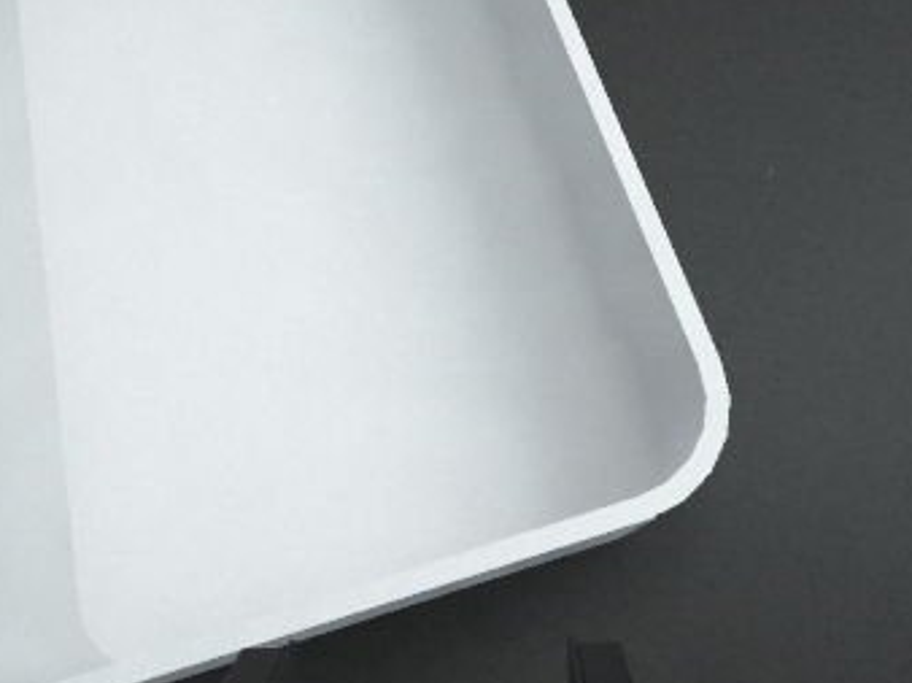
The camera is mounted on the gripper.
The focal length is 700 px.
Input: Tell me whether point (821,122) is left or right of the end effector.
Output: right
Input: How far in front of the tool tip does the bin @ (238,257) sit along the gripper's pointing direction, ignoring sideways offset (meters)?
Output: 0.102
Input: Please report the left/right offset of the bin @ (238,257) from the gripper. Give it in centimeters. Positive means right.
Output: -6.0
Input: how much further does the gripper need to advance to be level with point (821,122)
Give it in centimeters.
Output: 11.5
